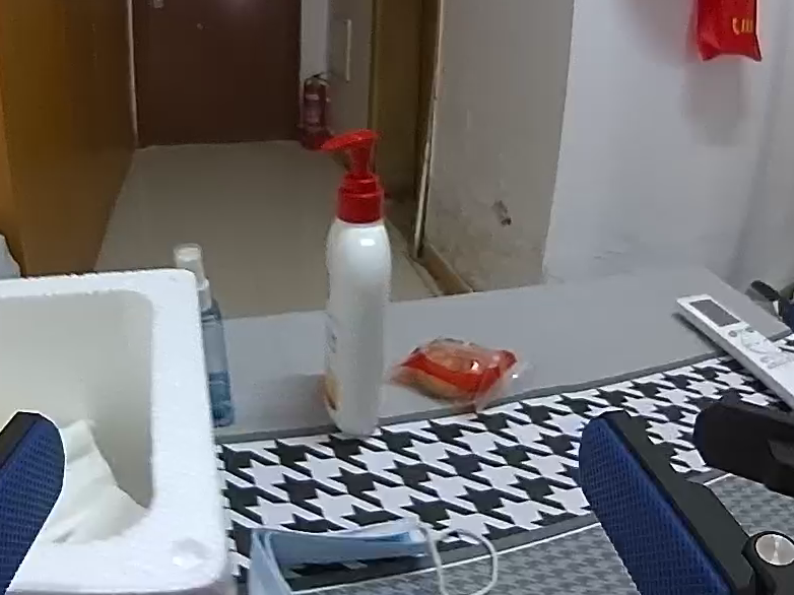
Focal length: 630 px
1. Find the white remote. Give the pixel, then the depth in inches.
(757, 350), 17.7 inches
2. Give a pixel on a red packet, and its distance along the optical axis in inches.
(455, 371), 17.5 inches
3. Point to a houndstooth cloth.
(417, 472)
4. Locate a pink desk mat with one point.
There isn't a pink desk mat in this view.
